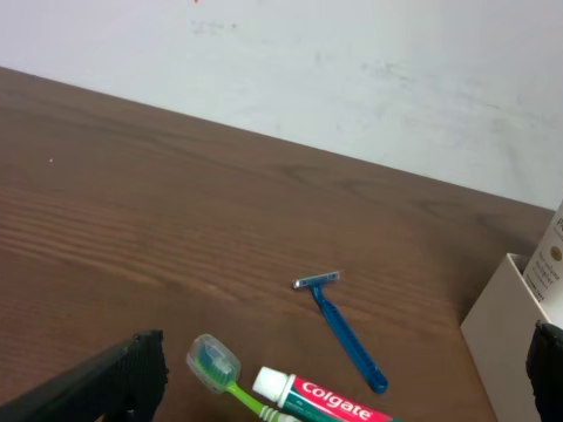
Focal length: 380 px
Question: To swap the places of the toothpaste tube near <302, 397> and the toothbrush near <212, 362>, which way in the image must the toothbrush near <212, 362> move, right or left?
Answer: right

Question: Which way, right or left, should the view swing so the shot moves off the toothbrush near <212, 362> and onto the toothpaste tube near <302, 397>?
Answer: right

